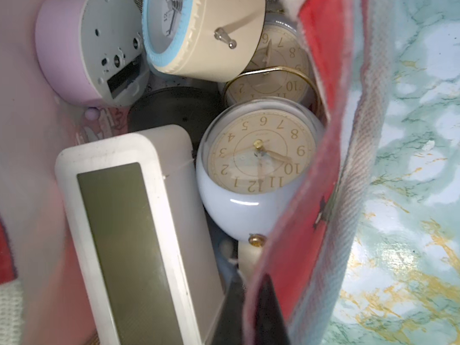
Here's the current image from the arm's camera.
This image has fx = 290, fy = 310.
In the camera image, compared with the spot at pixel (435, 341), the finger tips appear higher.
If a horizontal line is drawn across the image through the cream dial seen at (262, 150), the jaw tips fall below it.
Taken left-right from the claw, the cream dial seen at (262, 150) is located 1.7 centimeters to the right.
